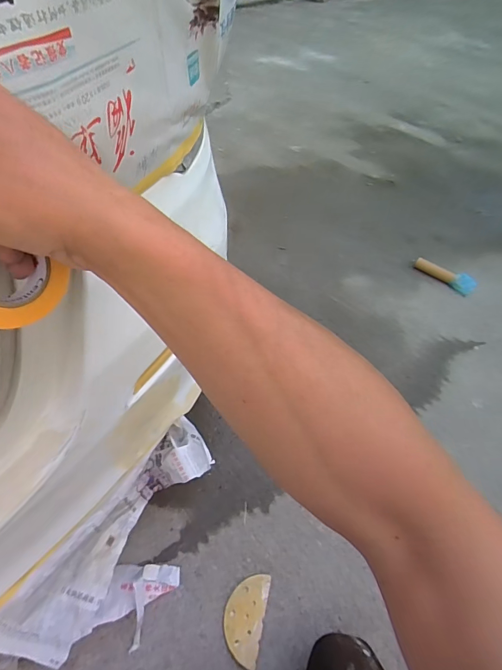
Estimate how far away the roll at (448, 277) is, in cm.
120.7
